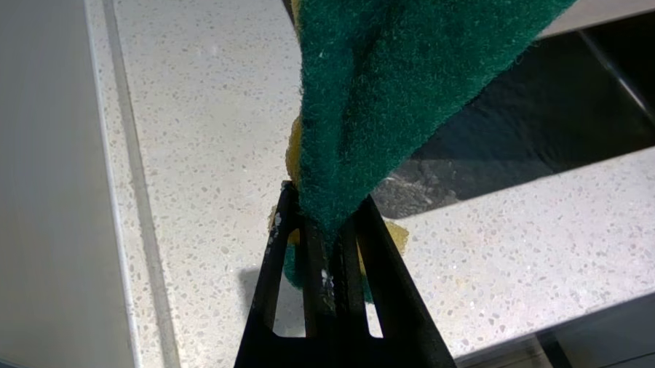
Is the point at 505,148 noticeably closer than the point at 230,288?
No

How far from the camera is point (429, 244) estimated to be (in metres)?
0.333

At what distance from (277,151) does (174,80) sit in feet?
0.393

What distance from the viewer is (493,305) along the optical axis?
0.313 meters

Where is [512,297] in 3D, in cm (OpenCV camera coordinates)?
(12.0, 7.5, 31.7)

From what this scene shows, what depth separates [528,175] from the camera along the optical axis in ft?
1.228

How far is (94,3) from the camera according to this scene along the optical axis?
446 millimetres

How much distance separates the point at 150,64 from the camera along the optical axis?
41.1 centimetres

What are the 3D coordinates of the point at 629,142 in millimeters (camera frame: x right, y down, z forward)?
(235, -32, 395)

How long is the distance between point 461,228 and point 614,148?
15.1 cm

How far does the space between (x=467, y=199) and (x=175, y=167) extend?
0.724 feet

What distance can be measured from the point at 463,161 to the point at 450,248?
0.080 metres

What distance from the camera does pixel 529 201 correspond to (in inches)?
13.88

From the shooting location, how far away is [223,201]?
0.341m

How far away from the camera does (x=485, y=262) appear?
0.328 metres

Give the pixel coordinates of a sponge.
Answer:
(397,66)
